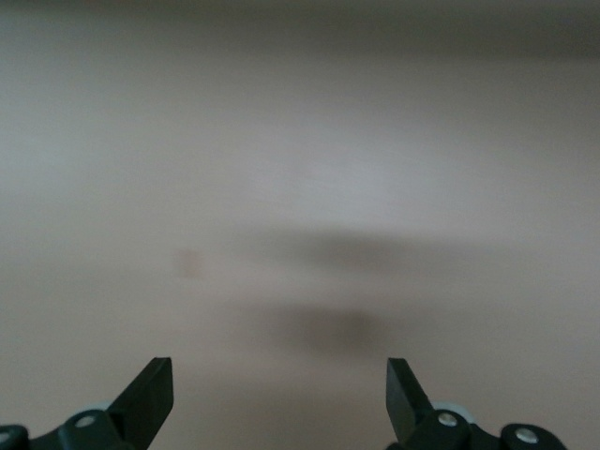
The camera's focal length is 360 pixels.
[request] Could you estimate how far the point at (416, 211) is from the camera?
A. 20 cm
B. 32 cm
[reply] B
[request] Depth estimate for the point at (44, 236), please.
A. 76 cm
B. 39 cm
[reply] B
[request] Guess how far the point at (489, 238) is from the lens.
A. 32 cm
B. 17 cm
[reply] A
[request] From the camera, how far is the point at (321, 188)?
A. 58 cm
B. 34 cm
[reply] B
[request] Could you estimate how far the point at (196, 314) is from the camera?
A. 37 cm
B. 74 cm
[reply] A
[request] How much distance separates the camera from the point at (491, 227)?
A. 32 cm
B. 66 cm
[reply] A
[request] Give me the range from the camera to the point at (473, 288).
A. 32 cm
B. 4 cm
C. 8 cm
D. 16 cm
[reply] A
